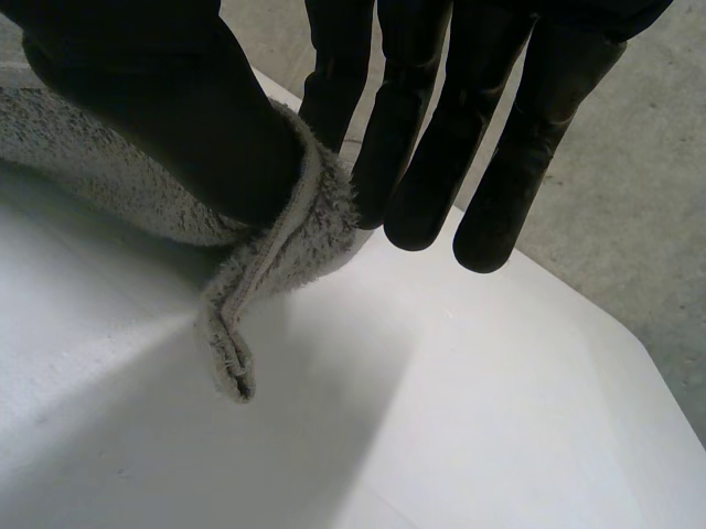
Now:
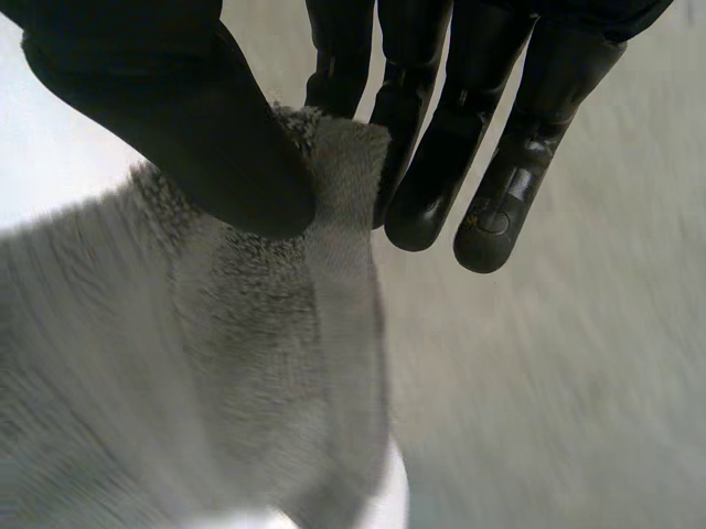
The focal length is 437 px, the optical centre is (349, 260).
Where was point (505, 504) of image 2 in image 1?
out of view
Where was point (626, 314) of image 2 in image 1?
out of view
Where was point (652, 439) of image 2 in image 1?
out of view
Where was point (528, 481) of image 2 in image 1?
out of view
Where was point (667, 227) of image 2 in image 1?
out of view
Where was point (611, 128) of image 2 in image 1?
out of view
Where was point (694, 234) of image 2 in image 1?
out of view
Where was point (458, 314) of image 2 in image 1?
[655, 179]
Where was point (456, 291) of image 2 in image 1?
[645, 156]
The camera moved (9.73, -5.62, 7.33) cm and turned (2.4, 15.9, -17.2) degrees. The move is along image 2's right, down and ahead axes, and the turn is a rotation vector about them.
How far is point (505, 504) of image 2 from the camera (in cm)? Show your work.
Same point in image 1: out of view, so can't triangulate
Estimated depth ≈ 62.9 cm
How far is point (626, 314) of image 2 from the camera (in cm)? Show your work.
Same point in image 1: out of view, so can't triangulate
Estimated depth ≈ 55.9 cm
